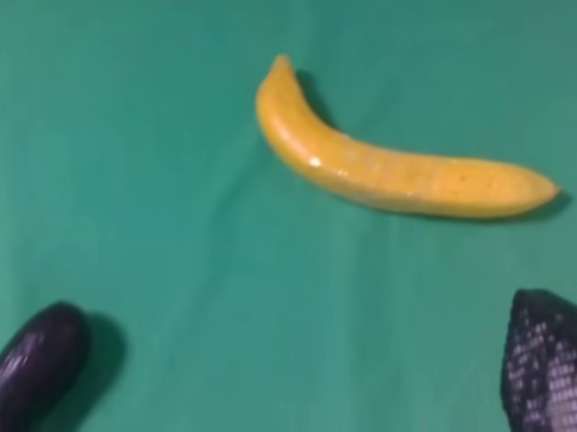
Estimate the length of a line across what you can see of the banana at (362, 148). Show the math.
Physical span ≈ 15.9 cm
Opposite edges: (256, 100), (507, 216)
Span in the image = √((507 - 256)² + (216 - 100)²) = 277 px
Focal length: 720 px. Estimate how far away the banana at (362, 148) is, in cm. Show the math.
Depth = focal length · physical span / span in the image = 720 · 15.9 / 277 = 41.3 cm
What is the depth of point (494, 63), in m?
0.469
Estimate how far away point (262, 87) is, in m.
0.458
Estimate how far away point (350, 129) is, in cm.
46.6
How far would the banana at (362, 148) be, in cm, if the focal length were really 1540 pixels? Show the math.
Depth = focal length · physical span / span in the image = 1540 · 15.9 / 277 = 88.4 cm
